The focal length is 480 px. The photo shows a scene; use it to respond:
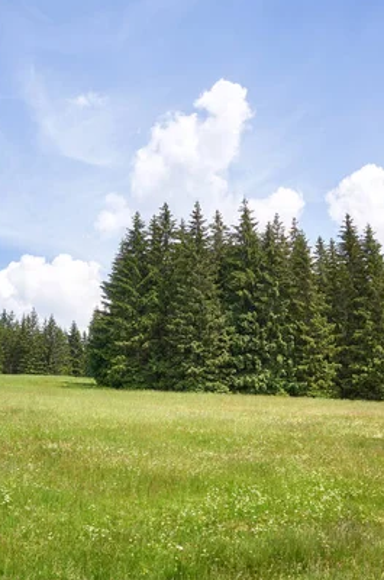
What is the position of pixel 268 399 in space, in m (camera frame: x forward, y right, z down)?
(43.67, 6.96, 10.00)

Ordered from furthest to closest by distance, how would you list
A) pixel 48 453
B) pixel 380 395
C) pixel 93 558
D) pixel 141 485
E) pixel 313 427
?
pixel 380 395
pixel 313 427
pixel 48 453
pixel 141 485
pixel 93 558

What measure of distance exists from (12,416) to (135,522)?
55.0 feet

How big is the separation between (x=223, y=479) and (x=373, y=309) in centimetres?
5081

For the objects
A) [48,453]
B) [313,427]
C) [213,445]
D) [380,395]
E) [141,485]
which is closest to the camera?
[141,485]

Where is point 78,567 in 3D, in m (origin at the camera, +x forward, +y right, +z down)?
(6.14, -1.48, 3.64)

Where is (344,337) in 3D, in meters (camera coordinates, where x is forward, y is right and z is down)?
(60.20, 18.85, 5.92)

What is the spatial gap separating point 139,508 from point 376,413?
25917 mm

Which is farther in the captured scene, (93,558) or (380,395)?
(380,395)

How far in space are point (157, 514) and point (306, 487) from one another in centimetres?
386

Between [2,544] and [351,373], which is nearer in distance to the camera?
[2,544]

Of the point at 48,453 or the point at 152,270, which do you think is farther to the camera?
the point at 152,270

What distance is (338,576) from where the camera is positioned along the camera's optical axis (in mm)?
5525

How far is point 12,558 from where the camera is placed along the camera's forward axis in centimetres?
642

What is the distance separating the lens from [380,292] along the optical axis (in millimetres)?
57693

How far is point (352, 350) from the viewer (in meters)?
57.8

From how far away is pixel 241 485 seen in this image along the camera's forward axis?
36.4ft

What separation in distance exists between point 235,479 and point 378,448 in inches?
293

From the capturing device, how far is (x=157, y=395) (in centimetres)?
4516

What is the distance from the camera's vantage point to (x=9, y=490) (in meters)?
9.78

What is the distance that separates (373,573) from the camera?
568cm

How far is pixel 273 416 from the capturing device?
26999 mm

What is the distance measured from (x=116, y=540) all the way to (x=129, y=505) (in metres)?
1.95
